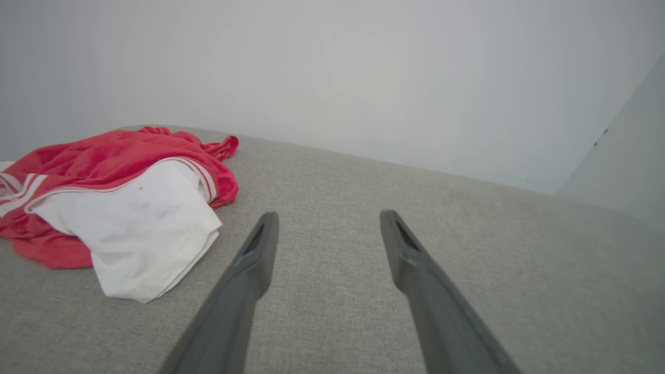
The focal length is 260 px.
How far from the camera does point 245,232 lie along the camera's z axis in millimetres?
250

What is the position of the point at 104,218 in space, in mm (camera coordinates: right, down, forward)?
(-167, 28, 184)

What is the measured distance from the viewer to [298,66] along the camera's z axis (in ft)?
1.664

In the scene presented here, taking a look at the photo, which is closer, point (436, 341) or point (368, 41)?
point (436, 341)

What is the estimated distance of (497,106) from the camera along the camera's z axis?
566 mm

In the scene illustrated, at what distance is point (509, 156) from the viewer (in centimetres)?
63.5

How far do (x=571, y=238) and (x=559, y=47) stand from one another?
0.412m

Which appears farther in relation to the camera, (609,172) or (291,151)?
(609,172)

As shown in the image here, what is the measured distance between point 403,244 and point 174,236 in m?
0.185

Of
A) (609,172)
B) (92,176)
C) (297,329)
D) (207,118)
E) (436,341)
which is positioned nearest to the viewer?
(436,341)

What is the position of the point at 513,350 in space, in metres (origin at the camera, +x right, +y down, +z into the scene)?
(0.146, 0.136, 0.198)

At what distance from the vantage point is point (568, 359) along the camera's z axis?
19.9cm

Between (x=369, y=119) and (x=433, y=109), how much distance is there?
0.468 ft

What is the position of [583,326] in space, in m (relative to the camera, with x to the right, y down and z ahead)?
(0.236, 0.137, 0.226)

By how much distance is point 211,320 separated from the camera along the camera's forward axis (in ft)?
0.205

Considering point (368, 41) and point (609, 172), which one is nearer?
point (368, 41)

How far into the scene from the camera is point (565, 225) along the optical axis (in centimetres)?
37.6

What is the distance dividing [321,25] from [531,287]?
50.4 cm

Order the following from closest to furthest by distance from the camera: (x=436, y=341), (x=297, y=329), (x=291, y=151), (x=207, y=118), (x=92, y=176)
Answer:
(x=436, y=341)
(x=297, y=329)
(x=92, y=176)
(x=291, y=151)
(x=207, y=118)

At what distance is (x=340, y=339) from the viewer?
0.607ft

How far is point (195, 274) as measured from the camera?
207 mm

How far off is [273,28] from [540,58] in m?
0.546

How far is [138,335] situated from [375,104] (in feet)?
1.716
